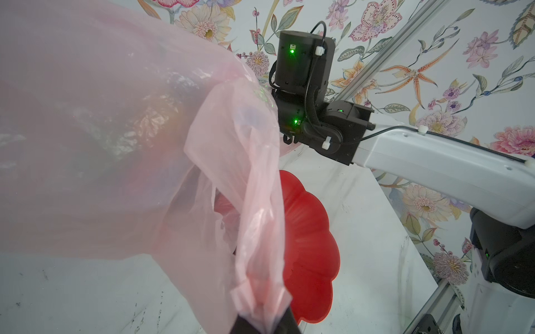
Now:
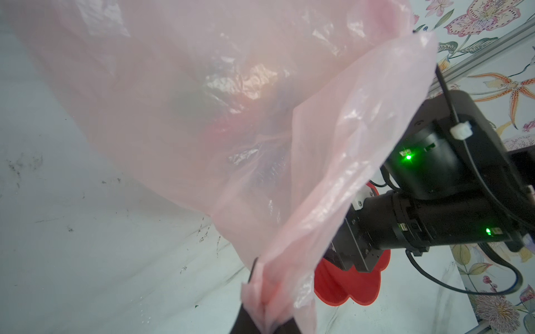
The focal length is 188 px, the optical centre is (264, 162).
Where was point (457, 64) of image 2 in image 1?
[369, 63]
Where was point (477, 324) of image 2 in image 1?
[437, 285]
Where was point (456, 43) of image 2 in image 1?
[362, 47]
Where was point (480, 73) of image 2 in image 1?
[388, 67]
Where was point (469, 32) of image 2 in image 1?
[369, 36]
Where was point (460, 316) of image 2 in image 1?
[421, 285]
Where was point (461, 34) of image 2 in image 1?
[363, 39]
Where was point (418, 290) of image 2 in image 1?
[379, 277]
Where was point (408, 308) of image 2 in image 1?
[372, 299]
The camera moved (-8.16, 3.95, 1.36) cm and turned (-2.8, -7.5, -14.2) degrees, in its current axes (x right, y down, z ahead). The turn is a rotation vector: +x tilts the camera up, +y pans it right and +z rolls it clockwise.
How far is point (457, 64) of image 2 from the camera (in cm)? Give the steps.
Match in image 1: (369, 63)
Lens distortion: small, but non-square pixels can throw off triangulation
Estimated depth ~ 68.1 cm
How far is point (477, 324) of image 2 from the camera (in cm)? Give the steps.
Match in image 1: (437, 285)
Lens distortion: small, but non-square pixels can throw off triangulation
Estimated depth ~ 50.5 cm
